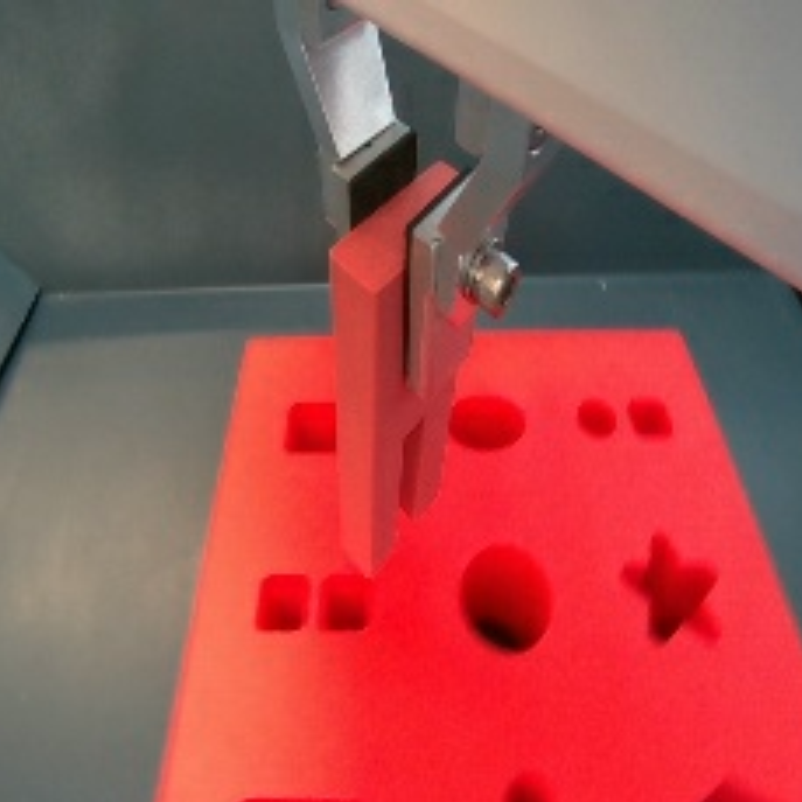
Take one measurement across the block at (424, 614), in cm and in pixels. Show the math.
True size ≈ 22.9 cm
Edge pixels: (194, 614), (789, 614)
Size in the image = 789 − 194 = 595 px
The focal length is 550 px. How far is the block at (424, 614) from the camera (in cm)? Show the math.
Distance from the camera = focal length × true size ÷ size in the image = 550 × 22.9 ÷ 595 = 21.2 cm
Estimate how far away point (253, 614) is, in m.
0.21
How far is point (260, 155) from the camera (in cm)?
35.0
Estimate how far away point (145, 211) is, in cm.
36.9
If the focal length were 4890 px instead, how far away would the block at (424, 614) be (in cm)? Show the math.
Distance from the camera = focal length × true size ÷ size in the image = 4890 × 22.9 ÷ 595 = 188.2 cm
